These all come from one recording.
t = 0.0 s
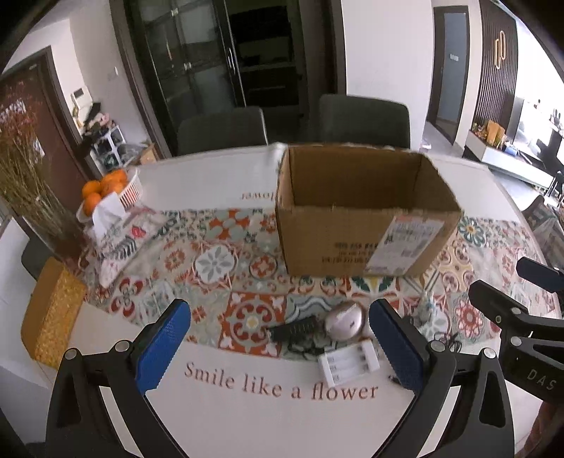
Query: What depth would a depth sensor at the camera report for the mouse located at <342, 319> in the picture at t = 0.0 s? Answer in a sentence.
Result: The depth of the mouse located at <342, 319> in the picture at t = 0.0 s is 0.267 metres.
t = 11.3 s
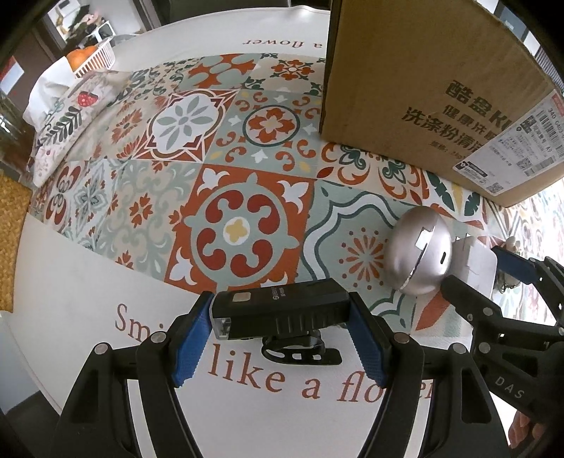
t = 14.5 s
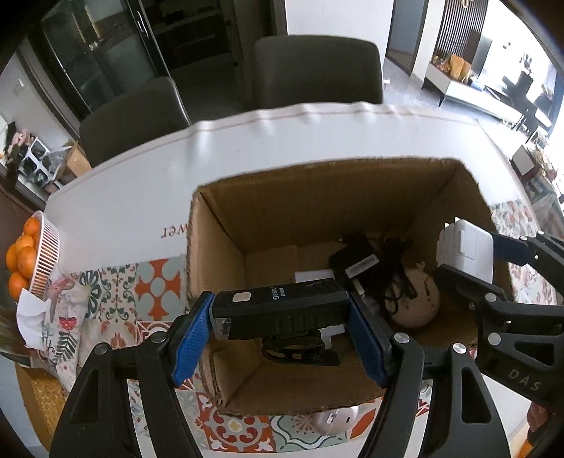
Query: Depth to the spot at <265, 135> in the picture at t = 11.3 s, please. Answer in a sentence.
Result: The spot at <265, 135> in the picture at t = 11.3 s is at a depth of 0.171 metres.
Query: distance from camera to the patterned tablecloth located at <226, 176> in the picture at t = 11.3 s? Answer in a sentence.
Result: From where the picture was taken, the patterned tablecloth located at <226, 176> in the picture at t = 11.3 s is about 0.163 metres away.
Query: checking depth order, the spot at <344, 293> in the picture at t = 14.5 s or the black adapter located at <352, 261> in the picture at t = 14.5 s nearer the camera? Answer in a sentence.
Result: Looking at the spot at <344, 293> in the picture at t = 14.5 s and the black adapter located at <352, 261> in the picture at t = 14.5 s, the camera sits closer to the spot at <344, 293> in the picture at t = 14.5 s.
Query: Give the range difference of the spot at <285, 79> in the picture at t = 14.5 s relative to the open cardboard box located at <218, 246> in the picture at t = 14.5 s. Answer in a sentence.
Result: Along the optical axis, the spot at <285, 79> in the picture at t = 14.5 s is offset behind the open cardboard box located at <218, 246> in the picture at t = 14.5 s by 0.299 metres.
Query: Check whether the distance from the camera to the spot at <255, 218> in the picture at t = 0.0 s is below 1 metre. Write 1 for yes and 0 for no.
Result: 1
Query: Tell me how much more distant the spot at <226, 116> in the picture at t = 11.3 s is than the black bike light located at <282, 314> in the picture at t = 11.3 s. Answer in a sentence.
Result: The range offset of the spot at <226, 116> in the picture at t = 11.3 s beyond the black bike light located at <282, 314> in the picture at t = 11.3 s is 0.080 metres.
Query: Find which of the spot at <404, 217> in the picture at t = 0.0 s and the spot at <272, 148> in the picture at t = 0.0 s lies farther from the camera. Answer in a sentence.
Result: Of the spot at <404, 217> in the picture at t = 0.0 s and the spot at <272, 148> in the picture at t = 0.0 s, the camera is farther from the spot at <272, 148> in the picture at t = 0.0 s.
